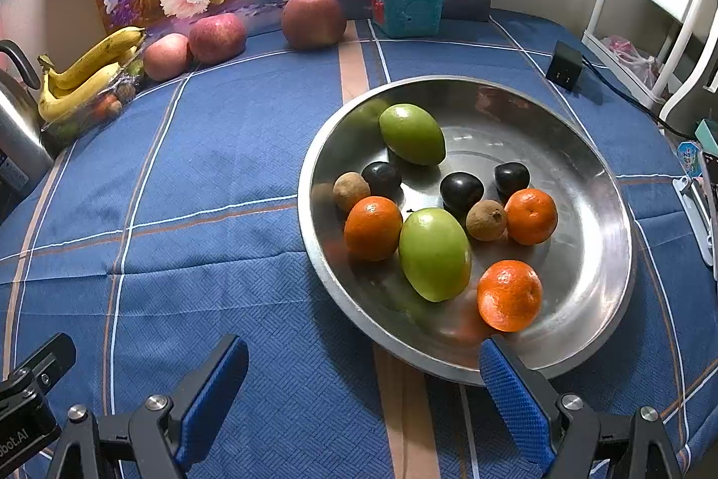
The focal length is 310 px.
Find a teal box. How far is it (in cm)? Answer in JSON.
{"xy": [406, 0], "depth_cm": 26.9}
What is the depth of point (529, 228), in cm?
17.2
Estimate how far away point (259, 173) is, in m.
0.227
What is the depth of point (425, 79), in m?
0.223
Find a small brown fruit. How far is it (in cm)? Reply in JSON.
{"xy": [487, 217], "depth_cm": 17.8}
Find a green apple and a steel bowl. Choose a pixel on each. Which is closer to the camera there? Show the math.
Green apple: pixel (434, 246), depth: about 15.6 cm
Steel bowl: pixel (490, 123), depth: about 23.5 cm
Compare the depths: 15.6 < 23.5
Closer to the camera: green apple
